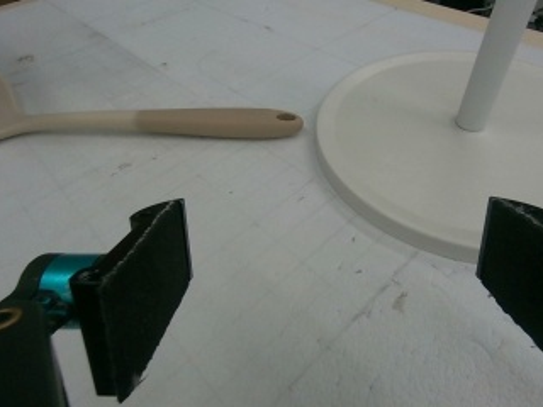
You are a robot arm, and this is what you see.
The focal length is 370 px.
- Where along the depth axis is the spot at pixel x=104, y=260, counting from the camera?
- Approx. 7 centimeters
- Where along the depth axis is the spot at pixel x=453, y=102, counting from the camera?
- Approx. 25 centimeters
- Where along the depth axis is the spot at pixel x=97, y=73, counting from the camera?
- Approx. 36 centimeters
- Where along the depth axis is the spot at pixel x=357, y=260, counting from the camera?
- Approx. 19 centimeters
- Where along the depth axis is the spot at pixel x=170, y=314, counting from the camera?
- Approx. 9 centimeters
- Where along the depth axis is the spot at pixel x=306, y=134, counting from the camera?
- Approx. 26 centimeters
